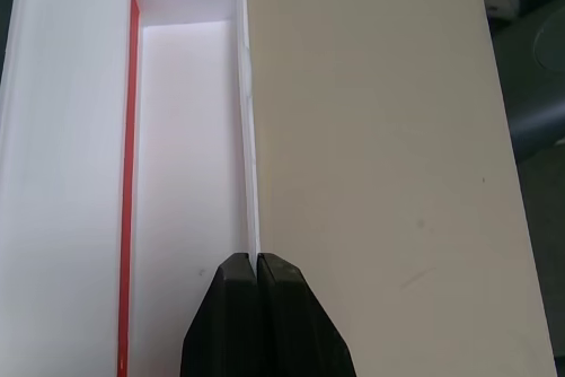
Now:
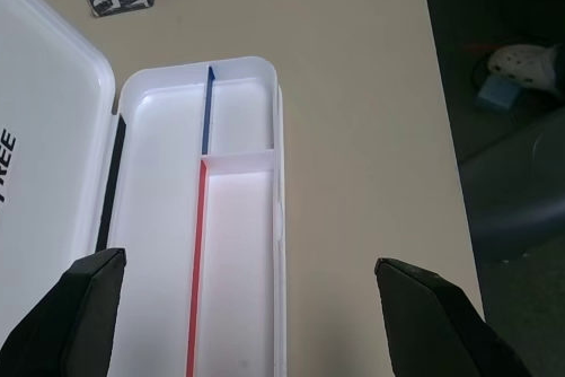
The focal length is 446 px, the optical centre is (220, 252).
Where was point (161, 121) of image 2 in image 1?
out of view
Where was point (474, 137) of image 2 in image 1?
hidden
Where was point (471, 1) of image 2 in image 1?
out of view
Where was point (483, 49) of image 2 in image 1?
out of view
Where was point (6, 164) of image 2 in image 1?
out of view
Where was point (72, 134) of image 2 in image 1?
out of view
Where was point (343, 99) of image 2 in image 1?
out of view
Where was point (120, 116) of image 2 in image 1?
out of view
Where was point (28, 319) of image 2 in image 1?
on the gripper
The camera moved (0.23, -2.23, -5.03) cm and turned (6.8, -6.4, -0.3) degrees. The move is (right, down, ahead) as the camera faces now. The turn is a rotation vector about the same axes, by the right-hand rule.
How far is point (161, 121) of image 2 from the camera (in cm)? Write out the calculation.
In image 1: out of view, so can't triangulate
Estimated depth: about 24.0 cm
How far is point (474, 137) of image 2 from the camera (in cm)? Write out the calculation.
In image 1: hidden, so can't triangulate
Estimated depth: about 99.0 cm
